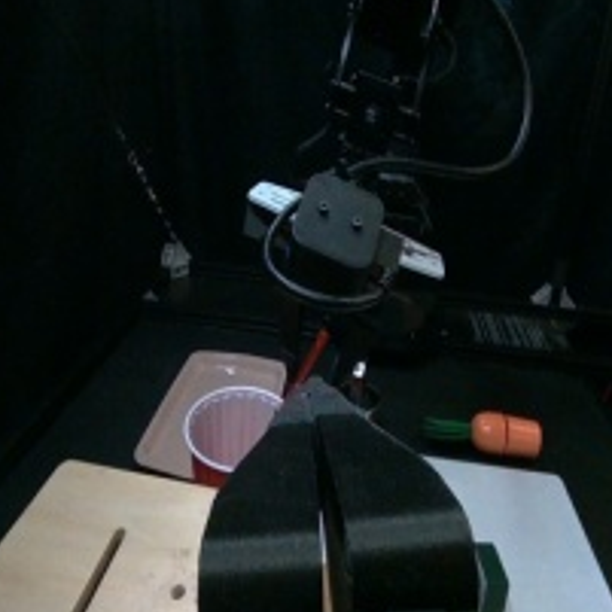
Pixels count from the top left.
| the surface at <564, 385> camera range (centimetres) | 72.9 |
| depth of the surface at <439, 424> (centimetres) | 60.5 |
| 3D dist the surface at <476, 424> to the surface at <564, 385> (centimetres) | 23.3 |
